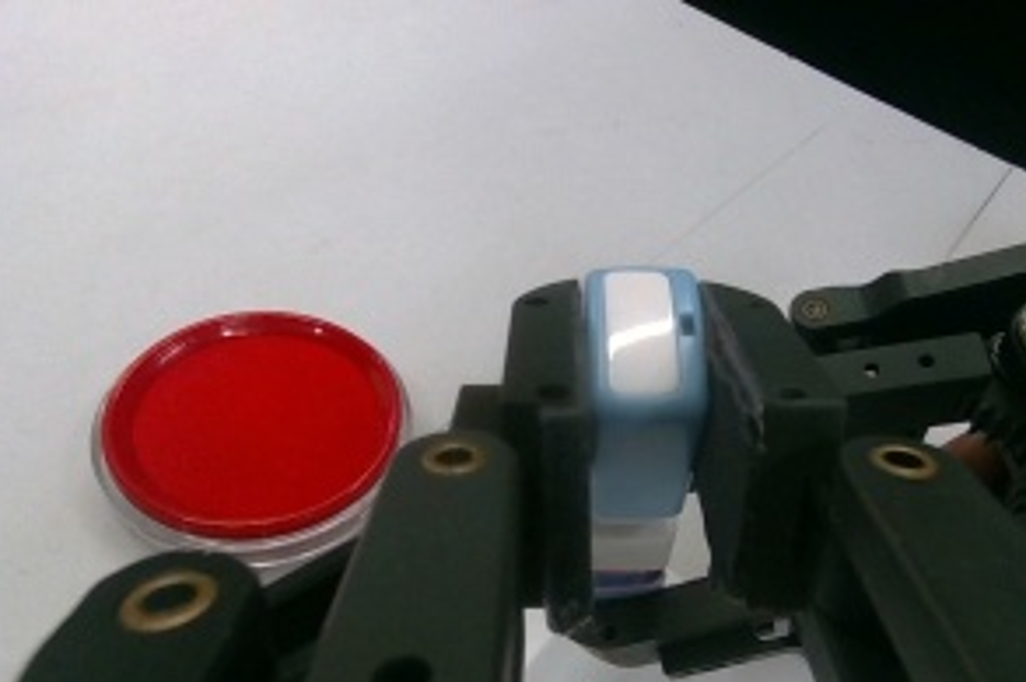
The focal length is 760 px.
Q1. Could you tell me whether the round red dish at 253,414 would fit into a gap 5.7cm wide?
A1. Nope

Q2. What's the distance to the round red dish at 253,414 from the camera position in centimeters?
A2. 20.3

